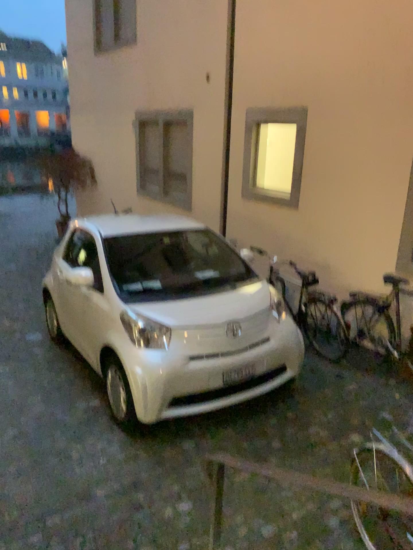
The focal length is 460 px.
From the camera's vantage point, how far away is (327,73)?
4.77 meters

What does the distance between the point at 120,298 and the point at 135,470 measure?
4.25 feet

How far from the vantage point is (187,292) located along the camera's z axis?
12.7 feet

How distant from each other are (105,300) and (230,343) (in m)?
1.03

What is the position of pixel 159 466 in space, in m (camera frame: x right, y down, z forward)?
(-0.32, 1.36, 3.14)

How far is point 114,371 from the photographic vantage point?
3.59 m

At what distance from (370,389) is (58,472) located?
2.74 meters

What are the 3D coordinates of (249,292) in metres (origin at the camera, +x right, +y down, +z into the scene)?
(0.38, 0.20, 3.95)

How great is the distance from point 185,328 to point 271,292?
3.60 feet

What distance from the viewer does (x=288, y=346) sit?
156 inches

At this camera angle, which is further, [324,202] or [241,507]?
[324,202]

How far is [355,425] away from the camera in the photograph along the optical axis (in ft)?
12.1

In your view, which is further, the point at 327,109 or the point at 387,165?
the point at 327,109

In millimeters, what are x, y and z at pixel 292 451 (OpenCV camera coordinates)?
(628, 1319, 3295)

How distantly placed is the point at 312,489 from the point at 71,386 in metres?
2.36

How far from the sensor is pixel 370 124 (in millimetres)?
4477

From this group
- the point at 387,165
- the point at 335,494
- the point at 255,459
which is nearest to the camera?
the point at 335,494

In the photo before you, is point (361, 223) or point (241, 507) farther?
point (361, 223)

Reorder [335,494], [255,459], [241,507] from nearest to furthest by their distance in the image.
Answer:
1. [335,494]
2. [241,507]
3. [255,459]

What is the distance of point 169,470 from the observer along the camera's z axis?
310cm

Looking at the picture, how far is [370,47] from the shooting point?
4.34 meters

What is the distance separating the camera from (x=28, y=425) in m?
3.59

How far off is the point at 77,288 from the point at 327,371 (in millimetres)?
2523
